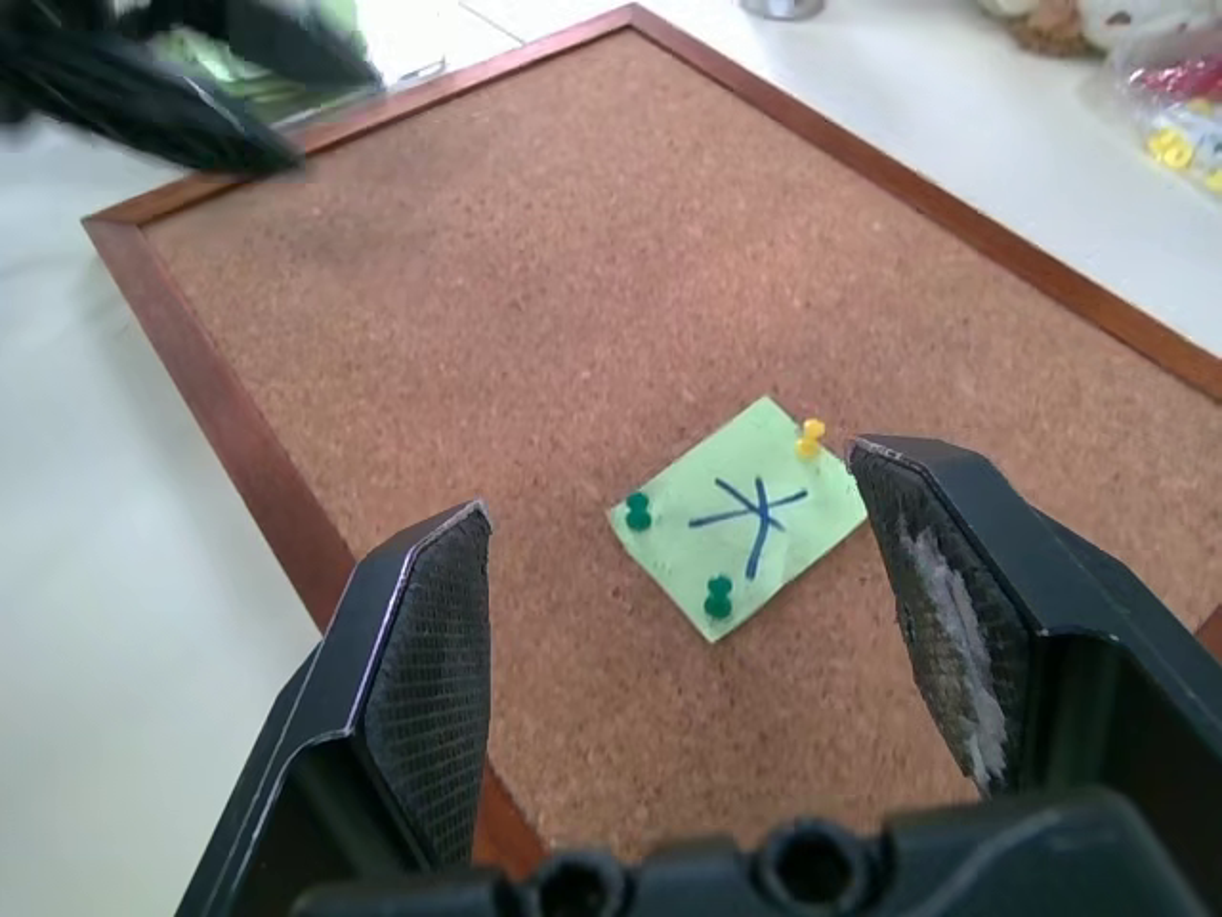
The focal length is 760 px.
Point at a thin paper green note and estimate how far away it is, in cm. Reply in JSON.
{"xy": [745, 511], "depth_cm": 24.1}
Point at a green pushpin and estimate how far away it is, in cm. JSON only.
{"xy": [718, 606], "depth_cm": 22.2}
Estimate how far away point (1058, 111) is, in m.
0.399
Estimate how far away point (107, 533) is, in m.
0.236
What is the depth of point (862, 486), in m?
0.101
